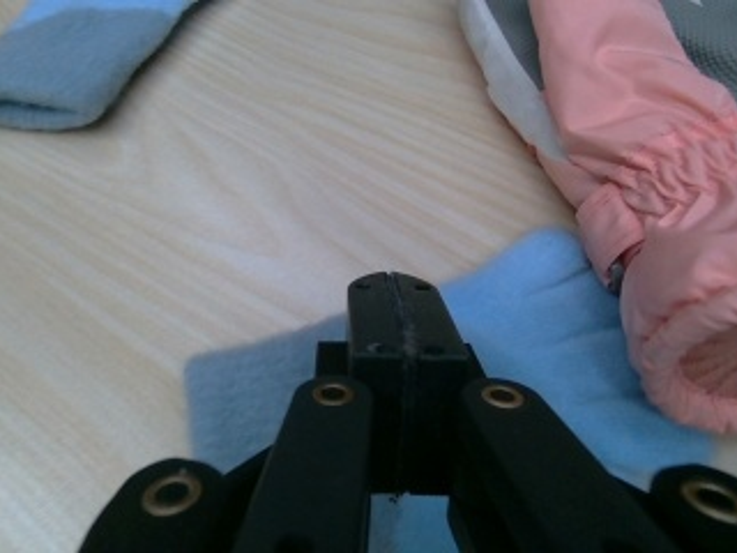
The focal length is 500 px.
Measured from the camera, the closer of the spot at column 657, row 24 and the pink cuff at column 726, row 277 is the pink cuff at column 726, row 277.
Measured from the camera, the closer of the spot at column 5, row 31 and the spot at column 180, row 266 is the spot at column 180, row 266.
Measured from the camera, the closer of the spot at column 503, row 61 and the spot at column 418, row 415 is the spot at column 418, row 415.
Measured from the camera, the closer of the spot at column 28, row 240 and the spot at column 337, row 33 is the spot at column 28, row 240.
